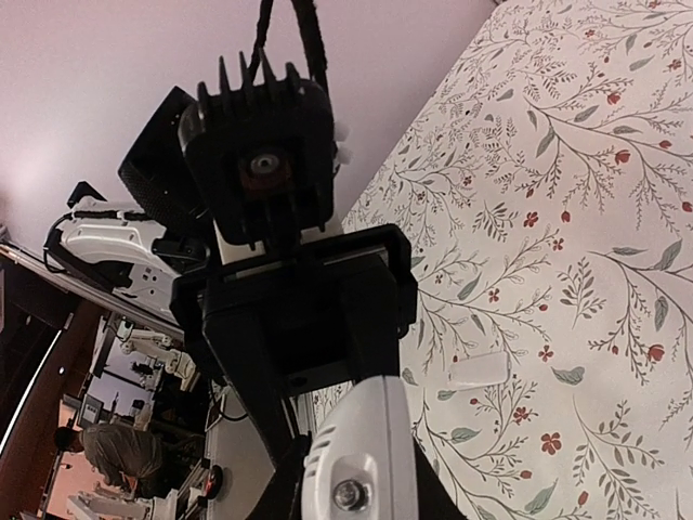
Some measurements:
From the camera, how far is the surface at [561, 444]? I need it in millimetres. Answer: 201 millimetres.
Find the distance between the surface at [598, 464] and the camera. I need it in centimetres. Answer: 17.1 centimetres.
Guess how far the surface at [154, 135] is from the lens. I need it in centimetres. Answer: 15.6 centimetres.
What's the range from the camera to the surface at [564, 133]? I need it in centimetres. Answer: 31.2 centimetres.
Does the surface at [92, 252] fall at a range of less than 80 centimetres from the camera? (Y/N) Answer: Y.
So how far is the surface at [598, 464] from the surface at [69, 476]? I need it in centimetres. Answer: 364.0 centimetres.
